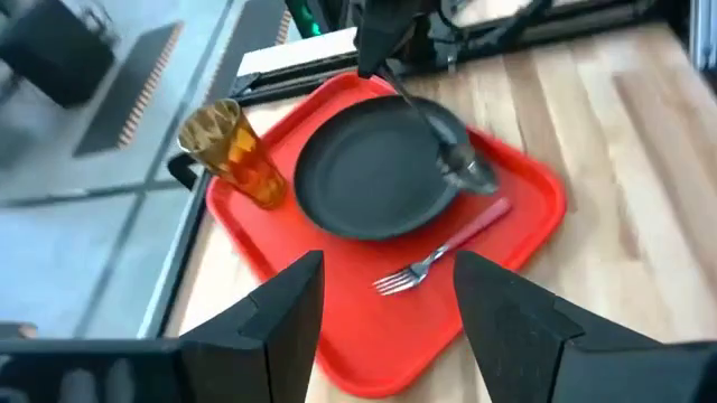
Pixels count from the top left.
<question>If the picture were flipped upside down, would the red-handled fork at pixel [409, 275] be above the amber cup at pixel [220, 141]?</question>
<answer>yes</answer>
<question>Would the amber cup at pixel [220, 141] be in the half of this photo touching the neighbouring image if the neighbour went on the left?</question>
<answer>yes</answer>
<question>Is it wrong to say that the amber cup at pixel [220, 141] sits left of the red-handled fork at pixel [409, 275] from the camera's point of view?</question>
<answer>no</answer>
